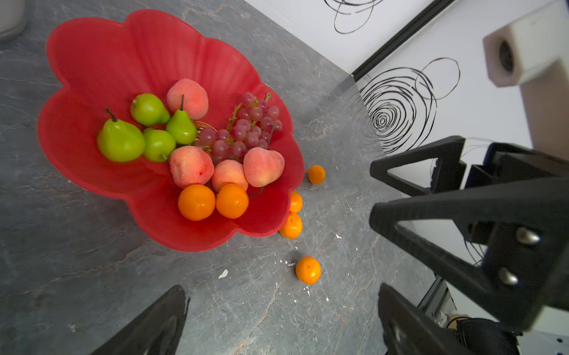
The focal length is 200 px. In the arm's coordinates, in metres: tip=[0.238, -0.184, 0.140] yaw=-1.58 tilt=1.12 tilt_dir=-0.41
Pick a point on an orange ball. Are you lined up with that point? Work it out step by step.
Orange ball: at (309, 270)
Going straight down, the gripper lands at: (190, 298)
Error right in the picture ≈ 0.133 m
Error up in the picture ≈ 0.028 m
Picture right, in the arm's axes = (cos(yaw), sin(yaw)) = (cos(-1.58), sin(-1.58)) = (-0.009, -1.000)
Picture up, in the arm's axes = (-sin(yaw), cos(yaw)) = (1.000, -0.009)
Move = error right × picture right + error up × picture up = 0.133 × (-0.009, -1.000) + 0.028 × (1.000, -0.009) = (0.027, -0.133) m
Goal = tip + move = (0.238, -0.184) + (0.027, -0.133) = (0.265, -0.317) m
Length of the move = √(0.027² + (-0.133)²) = 0.136 m
Lined up (within 0.02 m)? 0.136 ≥ 0.02, so no
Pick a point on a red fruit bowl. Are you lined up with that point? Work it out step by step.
Red fruit bowl: at (113, 61)
Going straight down, the gripper lands at: (190, 298)
Error right in the picture ≈ -0.118 m
Error up in the picture ≈ 0.182 m
Picture right, in the arm's axes = (cos(yaw), sin(yaw)) = (cos(-1.58), sin(-1.58)) = (-0.009, -1.000)
Picture up, in the arm's axes = (-sin(yaw), cos(yaw)) = (1.000, -0.009)
Move = error right × picture right + error up × picture up = -0.118 × (-0.009, -1.000) + 0.182 × (1.000, -0.009) = (0.183, 0.116) m
Goal = tip + move = (0.238, -0.184) + (0.183, 0.116) = (0.421, -0.068) m
Length of the move = √(0.183² + 0.116²) = 0.217 m
Lined up (within 0.02 m)? 0.217 ≥ 0.02, so no
